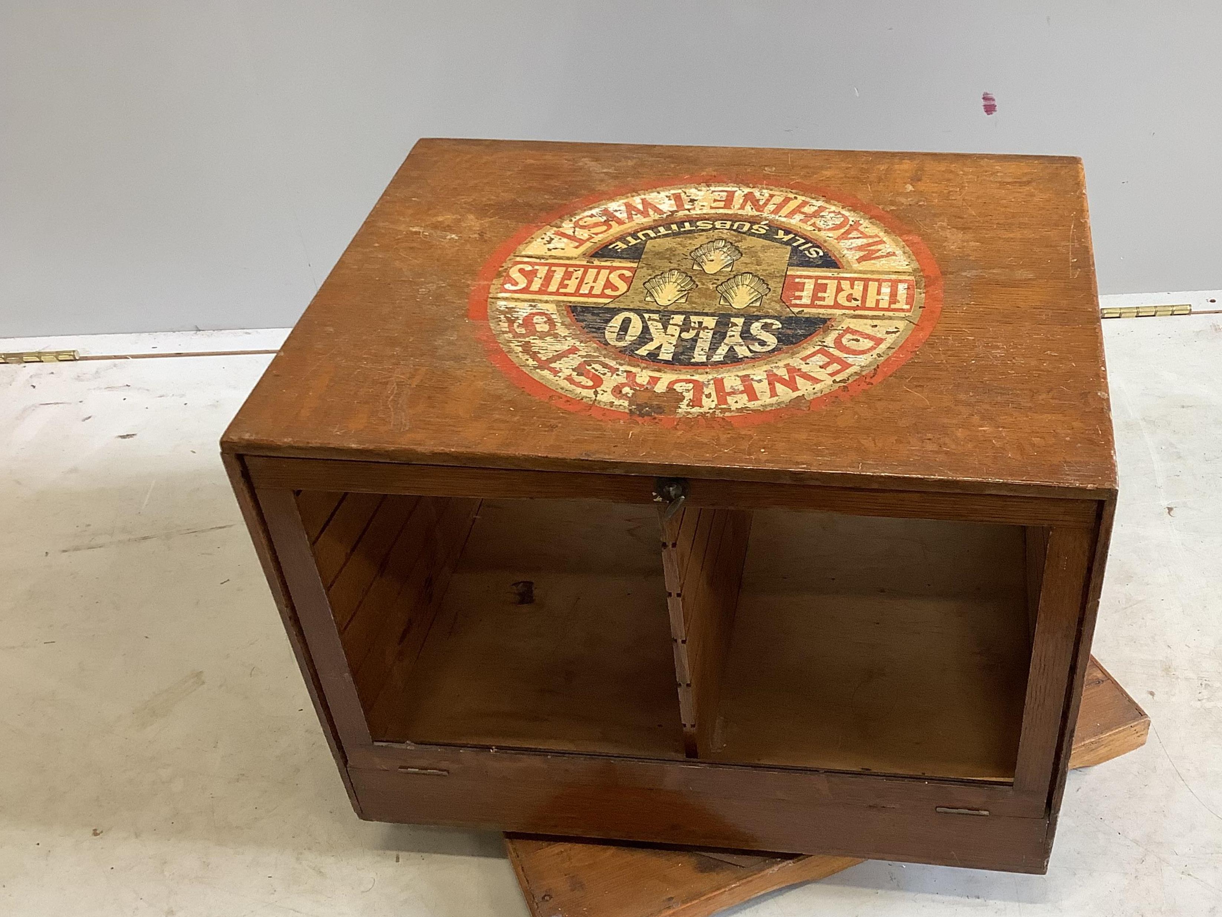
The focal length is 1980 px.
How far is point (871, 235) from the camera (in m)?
1.046
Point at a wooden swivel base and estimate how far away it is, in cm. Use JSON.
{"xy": [707, 882], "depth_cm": 104.6}
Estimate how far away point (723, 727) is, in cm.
105.8
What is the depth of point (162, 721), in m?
1.182
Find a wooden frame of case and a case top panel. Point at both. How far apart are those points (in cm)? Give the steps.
Wooden frame of case: at (697, 613), depth ≈ 99.2 cm
Case top panel: at (710, 321), depth ≈ 97.9 cm
Gap in the image plane ≈ 14.5 cm
Depth gap = 99.2 - 97.9 = 1.3 cm
Total distance = sqrt(gap in the image plane^2 + depth gap^2) = sqrt(14.5^2 + 1.3^2) = 14.6 cm
